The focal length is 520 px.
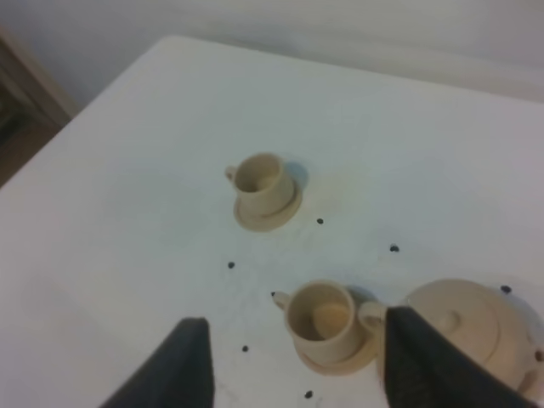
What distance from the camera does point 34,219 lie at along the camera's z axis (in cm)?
64.2

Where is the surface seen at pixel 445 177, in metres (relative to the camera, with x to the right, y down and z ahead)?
(0.156, -0.025, 0.472)

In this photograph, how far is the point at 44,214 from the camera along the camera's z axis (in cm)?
64.3

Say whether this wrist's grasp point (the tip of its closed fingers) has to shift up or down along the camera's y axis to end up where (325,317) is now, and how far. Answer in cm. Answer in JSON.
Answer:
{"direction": "down", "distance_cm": 6.1}

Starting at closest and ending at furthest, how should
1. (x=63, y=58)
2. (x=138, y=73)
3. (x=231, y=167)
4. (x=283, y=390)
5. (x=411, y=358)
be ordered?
(x=411, y=358) → (x=283, y=390) → (x=231, y=167) → (x=138, y=73) → (x=63, y=58)

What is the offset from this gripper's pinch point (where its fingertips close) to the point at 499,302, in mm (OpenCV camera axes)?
(143, 33, 217)

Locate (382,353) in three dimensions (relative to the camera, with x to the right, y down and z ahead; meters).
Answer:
(0.080, 0.110, 0.387)

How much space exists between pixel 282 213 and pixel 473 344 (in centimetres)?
23.3

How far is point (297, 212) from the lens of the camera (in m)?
0.506

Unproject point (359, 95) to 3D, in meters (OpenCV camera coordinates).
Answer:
(0.096, -0.123, 0.582)

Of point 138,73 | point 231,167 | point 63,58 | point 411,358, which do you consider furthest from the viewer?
point 63,58

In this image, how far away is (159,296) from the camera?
50.5 cm

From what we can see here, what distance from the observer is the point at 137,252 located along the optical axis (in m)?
0.551

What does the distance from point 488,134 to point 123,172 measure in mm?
416

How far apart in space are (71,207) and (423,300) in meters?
0.449

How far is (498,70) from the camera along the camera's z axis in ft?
1.776

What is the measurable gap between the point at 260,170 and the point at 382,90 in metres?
0.171

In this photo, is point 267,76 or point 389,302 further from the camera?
point 267,76

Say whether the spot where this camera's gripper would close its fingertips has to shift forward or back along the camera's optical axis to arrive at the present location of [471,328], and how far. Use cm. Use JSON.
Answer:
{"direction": "forward", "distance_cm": 20.5}

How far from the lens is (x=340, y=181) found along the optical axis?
51.2 cm

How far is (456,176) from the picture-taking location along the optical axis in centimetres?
46.8

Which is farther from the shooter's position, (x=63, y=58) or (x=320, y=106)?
(x=63, y=58)

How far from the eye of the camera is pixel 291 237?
49.0cm

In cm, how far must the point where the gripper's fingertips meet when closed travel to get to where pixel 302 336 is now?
28.2

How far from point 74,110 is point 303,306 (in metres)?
1.359

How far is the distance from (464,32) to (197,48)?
38.7 centimetres

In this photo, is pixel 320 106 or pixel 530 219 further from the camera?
pixel 320 106
